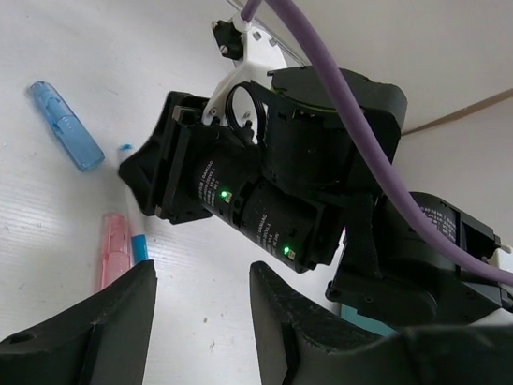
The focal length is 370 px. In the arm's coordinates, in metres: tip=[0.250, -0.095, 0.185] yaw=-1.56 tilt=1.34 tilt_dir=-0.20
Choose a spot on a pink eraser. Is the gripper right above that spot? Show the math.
Pink eraser: pixel (116, 233)
Spot straight below the gripper: (48, 314)
Offset right in the image ≈ 0.044 m
Offset up in the image ≈ 0.075 m
Image right, in the arm's axes = (cos(yaw), sin(yaw)) = (cos(-1.56), sin(-1.56)) = (0.011, -1.000)
Image up, in the arm's axes = (-sin(yaw), cos(yaw)) = (1.000, 0.011)
Move = offset right × image right + offset up × image up = 0.044 × (0.011, -1.000) + 0.075 × (1.000, 0.011) = (0.075, -0.043) m
Goal = tip + move = (0.250, -0.095) + (0.075, -0.043) = (0.325, -0.138) m
Distance to move = √(0.075² + (-0.043)²) = 0.086 m
Lined up (within 0.02 m)? 0.086 ≥ 0.02, so no
